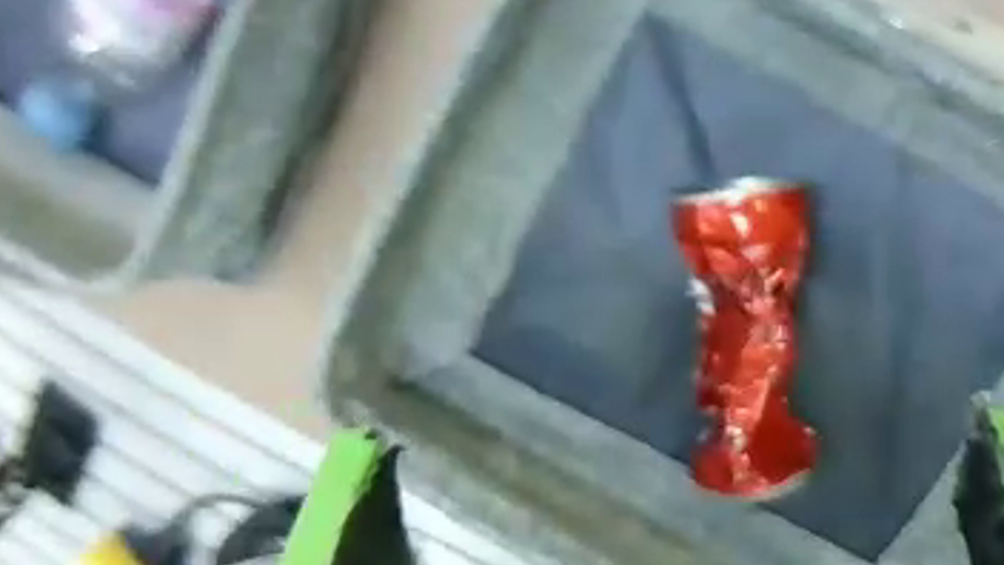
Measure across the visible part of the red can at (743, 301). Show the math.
True size ≈ 12.1 cm
Edges: (740, 181), (748, 497)
Size in pixels = √((748 − 740)² + (497 − 181)²) = 316 px
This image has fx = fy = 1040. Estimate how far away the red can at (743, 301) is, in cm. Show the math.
Depth = focal length × true size / size in pixels = 1040 × 12.1 / 316 = 39.8 cm
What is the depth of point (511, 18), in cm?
36.0
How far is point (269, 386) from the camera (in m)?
0.456
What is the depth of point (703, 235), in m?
0.376
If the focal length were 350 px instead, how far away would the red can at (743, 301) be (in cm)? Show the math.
Depth = focal length × true size / size in pixels = 350 × 12.1 / 316 = 13.4 cm
